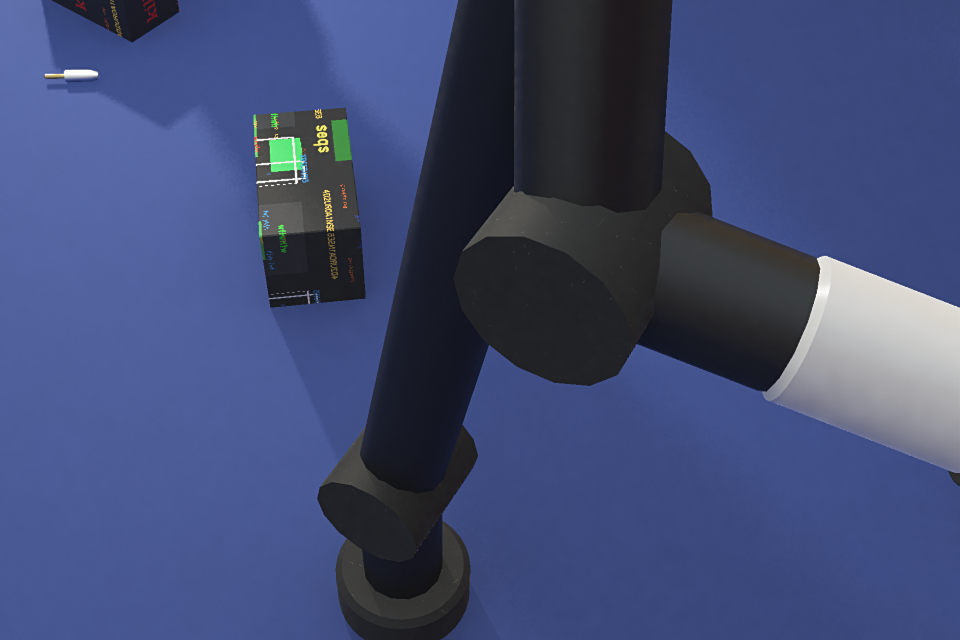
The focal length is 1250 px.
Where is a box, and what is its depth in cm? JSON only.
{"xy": [308, 208], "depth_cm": 88.6}
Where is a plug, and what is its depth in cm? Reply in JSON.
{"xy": [75, 76], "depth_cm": 108.4}
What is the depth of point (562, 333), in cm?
38.7
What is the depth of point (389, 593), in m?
0.725
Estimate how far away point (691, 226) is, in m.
0.389
